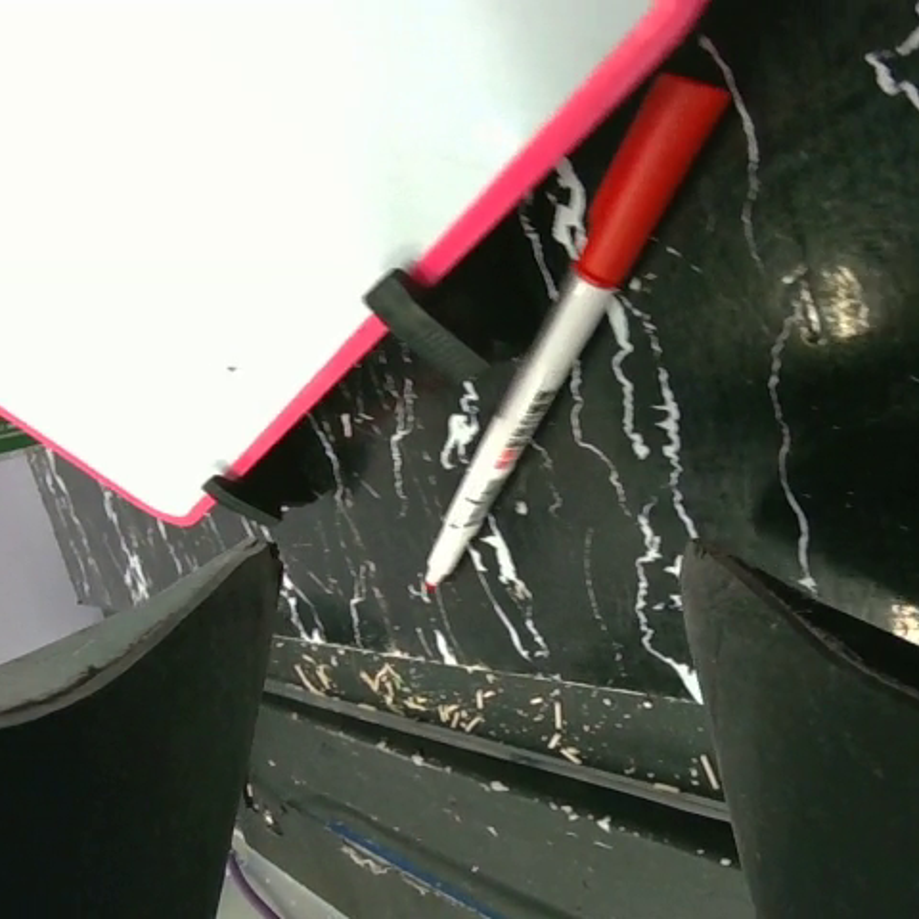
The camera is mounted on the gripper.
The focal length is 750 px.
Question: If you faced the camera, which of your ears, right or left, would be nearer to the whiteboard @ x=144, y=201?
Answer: Right

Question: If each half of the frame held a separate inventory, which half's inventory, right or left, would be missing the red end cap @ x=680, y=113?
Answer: Left

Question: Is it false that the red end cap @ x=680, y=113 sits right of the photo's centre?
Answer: No

